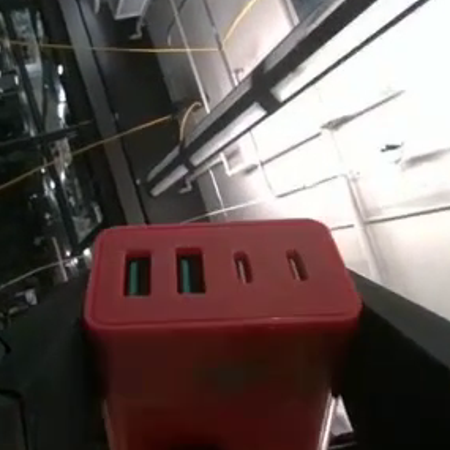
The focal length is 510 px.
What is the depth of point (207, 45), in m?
4.026
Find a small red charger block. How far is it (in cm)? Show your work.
Position in the image: (221, 308)
Opposite edges: (98, 350), (346, 350)
Span in the image = 346 - 98 = 248 px
True span: about 4.1 cm
Depth = focal length * true span / span in the image = 510 * 4.1 / 248 = 8.4 cm
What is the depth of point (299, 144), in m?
2.879
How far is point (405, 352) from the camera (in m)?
0.073
